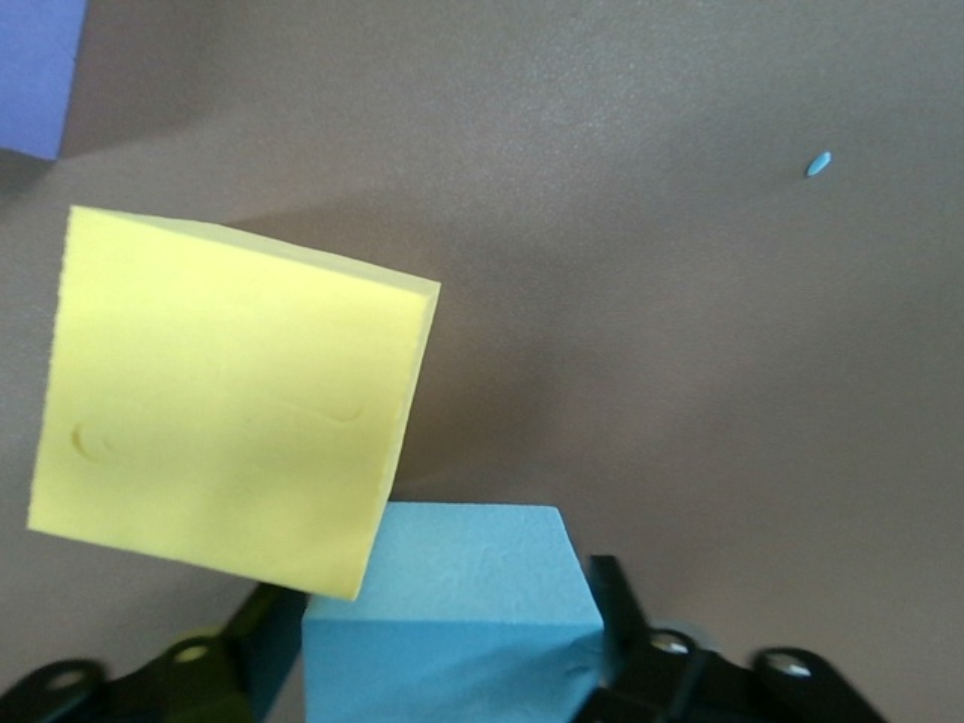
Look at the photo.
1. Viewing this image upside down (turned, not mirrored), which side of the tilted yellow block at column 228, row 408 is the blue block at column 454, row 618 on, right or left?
left
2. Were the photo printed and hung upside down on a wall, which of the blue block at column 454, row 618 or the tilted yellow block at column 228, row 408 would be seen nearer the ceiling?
the blue block
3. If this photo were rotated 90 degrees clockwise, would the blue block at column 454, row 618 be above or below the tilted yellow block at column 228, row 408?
below
